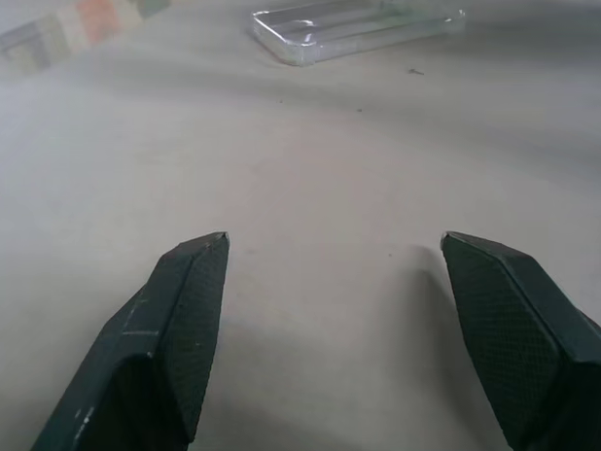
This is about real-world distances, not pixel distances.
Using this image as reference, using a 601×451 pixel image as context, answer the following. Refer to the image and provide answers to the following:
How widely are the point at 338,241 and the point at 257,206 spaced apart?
30 millimetres

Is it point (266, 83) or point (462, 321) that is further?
point (266, 83)

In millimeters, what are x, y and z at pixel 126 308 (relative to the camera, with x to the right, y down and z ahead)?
(-30, 14, 65)

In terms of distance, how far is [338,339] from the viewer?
93 mm

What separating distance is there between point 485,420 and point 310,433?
36 millimetres

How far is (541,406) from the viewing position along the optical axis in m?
0.060

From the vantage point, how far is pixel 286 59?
0.211 meters

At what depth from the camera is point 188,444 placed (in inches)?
2.69

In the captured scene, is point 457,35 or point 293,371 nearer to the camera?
point 293,371

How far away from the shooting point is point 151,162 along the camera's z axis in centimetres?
14.5

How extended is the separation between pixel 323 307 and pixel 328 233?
26mm

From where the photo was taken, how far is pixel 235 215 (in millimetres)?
124

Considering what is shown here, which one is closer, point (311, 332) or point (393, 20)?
point (311, 332)

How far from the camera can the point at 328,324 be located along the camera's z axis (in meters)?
0.096

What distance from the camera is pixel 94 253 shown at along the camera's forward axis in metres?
0.113

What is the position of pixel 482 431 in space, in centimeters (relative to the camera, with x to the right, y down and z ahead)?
(3.7, 4.2, 7.6)

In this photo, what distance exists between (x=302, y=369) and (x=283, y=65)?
16.9 centimetres
